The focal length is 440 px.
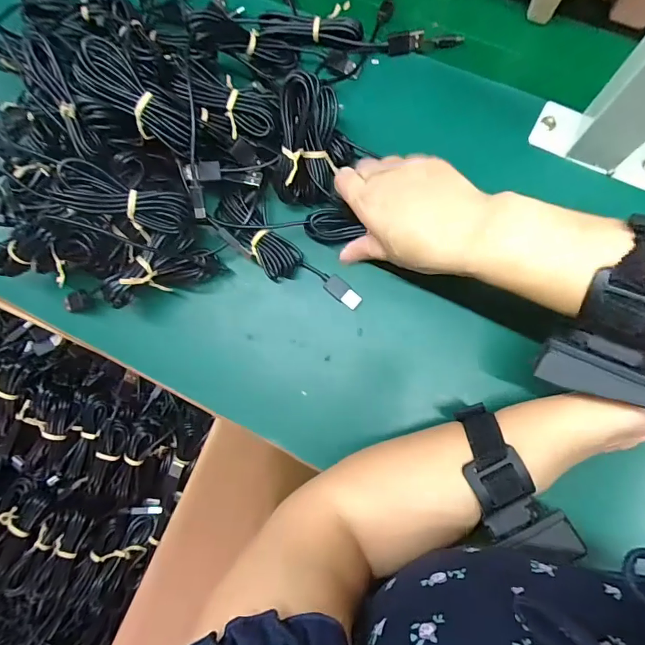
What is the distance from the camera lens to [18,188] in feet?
1.216

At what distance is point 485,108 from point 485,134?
0.026 metres

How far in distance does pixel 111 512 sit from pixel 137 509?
0.082ft

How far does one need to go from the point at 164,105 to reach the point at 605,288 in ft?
0.983

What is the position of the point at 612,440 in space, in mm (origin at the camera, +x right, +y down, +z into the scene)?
(179, 73, 270)

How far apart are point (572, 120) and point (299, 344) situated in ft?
0.942

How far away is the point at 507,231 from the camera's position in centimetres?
24.3

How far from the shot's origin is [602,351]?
24.1 cm

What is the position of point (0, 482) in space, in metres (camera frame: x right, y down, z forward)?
(-0.320, 0.159, 0.436)

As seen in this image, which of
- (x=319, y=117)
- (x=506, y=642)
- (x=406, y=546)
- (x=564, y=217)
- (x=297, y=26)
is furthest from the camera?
(x=297, y=26)

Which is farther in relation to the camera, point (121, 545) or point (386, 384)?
point (121, 545)

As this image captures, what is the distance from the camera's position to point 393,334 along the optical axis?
34.7 cm

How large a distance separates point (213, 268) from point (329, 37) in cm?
22.3

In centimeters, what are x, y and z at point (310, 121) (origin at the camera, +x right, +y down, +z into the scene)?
(-0.9, -15.1, 33.0)

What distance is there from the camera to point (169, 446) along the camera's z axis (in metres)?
0.448

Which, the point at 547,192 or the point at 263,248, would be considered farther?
the point at 547,192

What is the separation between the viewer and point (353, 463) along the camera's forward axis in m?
0.280

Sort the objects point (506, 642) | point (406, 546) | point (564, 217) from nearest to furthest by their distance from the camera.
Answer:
point (506, 642)
point (564, 217)
point (406, 546)

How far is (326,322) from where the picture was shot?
1.152ft

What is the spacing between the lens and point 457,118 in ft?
1.372

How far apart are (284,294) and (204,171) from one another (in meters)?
0.114

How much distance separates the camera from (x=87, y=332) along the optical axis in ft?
1.197

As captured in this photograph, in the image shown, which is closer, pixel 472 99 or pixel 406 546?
pixel 406 546
